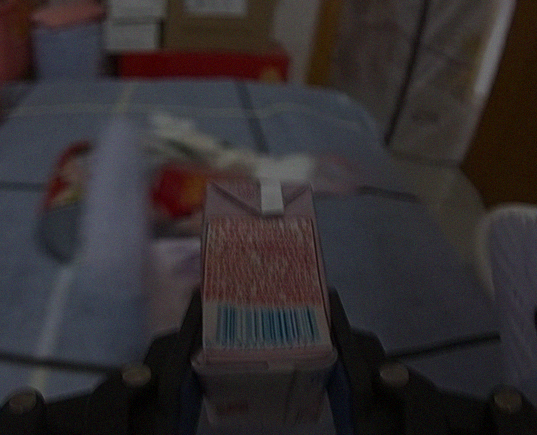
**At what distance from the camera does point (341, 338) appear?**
Approximately 0.091 m.

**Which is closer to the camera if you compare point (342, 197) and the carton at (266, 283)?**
The carton at (266, 283), by the look of it.

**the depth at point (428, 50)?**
About 1.263 m.

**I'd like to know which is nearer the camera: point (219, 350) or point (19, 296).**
Going with point (219, 350).

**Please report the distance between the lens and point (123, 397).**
Maybe 0.069 m.

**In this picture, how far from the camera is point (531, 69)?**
I'd estimate 1.052 m.

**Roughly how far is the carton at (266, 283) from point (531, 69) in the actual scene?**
Just about 1.430 m.

